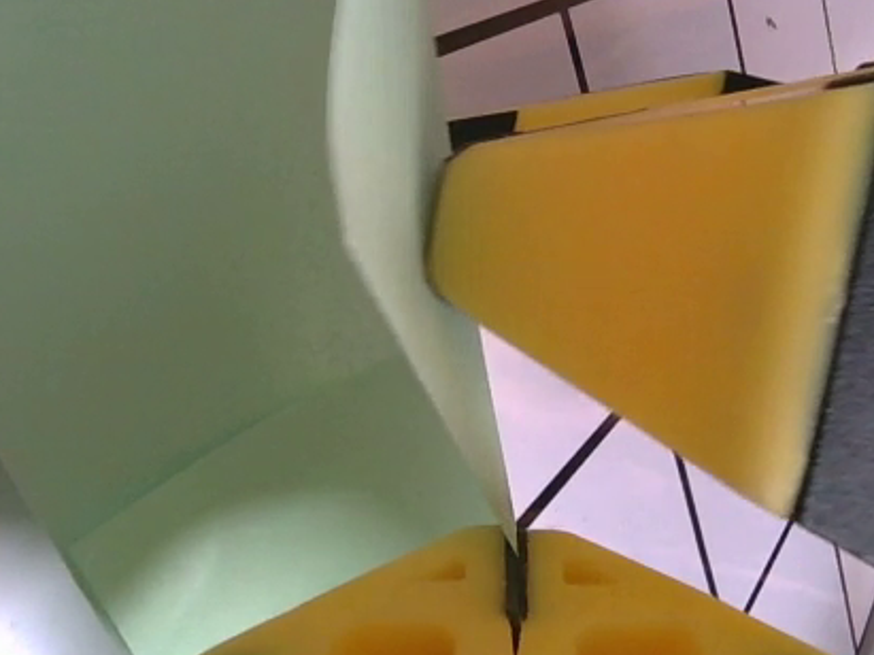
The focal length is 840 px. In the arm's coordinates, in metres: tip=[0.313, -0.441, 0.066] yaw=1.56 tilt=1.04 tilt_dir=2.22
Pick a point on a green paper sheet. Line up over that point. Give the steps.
Green paper sheet: at (137, 143)
Where the gripper would land: (226, 514)
Error right in the picture: about -0.017 m
Error up in the picture: about 0.054 m
Picture right, in the arm's axes = (cos(yaw), sin(yaw)) = (cos(1.56), sin(1.56)) = (0.011, 1.000)
Picture up, in the arm's axes = (-sin(yaw), cos(yaw)) = (-1.000, 0.011)
Move = error right * picture right + error up * picture up = -0.017 * (0.011, 1.000) + 0.054 * (-1.000, 0.011) = (-0.054, -0.016) m
New position = tip + move = (0.313, -0.441) + (-0.054, -0.016) = (0.259, -0.457) m
Length of the move = sqrt((-0.054)^2 + (-0.016)^2) = 0.056 m
Lined up to begin with (within 0.02 m)? 0.056 >= 0.02, so no
